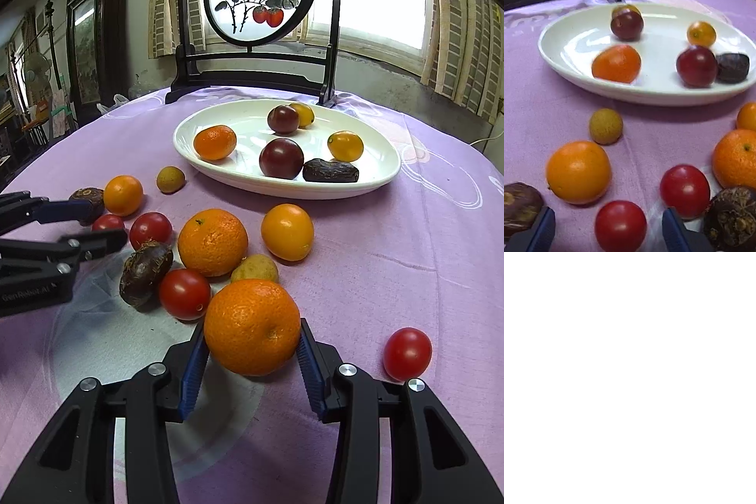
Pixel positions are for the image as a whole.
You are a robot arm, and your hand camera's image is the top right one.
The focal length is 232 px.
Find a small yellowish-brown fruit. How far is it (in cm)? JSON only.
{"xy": [605, 126], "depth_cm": 16.1}
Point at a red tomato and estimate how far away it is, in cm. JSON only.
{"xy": [620, 228], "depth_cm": 11.1}
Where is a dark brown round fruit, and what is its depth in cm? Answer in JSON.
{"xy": [509, 211], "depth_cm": 11.9}
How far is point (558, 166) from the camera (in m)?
0.127
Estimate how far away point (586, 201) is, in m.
0.132
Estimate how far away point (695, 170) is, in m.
0.127
